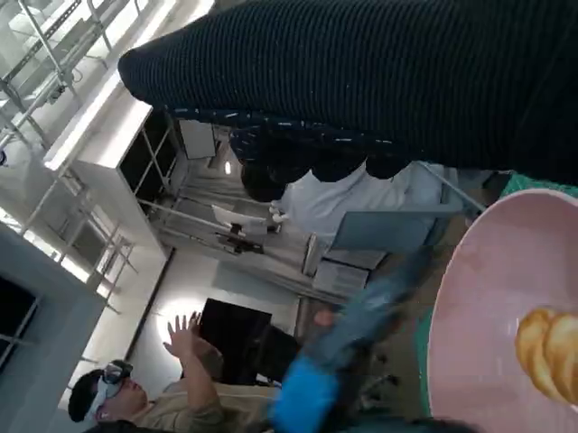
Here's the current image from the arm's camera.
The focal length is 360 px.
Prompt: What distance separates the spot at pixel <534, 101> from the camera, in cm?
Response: From the look of it, the spot at pixel <534, 101> is 6.3 cm from the camera.

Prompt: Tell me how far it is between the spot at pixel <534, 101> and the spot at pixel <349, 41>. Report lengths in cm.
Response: The distance separating the spot at pixel <534, 101> and the spot at pixel <349, 41> is roughly 3.6 cm.

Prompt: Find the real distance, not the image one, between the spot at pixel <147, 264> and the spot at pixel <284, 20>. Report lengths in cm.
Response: Between the spot at pixel <147, 264> and the spot at pixel <284, 20>, the distance is 440.8 cm.

